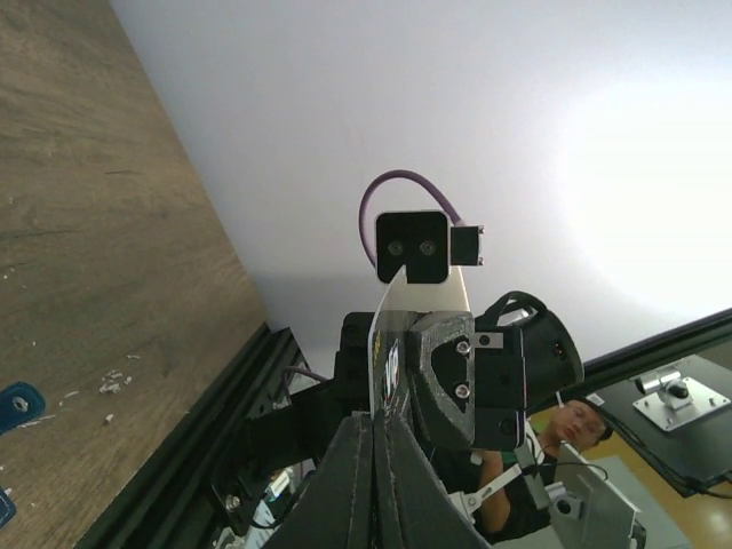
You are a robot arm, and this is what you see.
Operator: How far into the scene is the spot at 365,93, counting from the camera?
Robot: 0.710 m
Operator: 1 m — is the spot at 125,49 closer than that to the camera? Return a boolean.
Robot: True
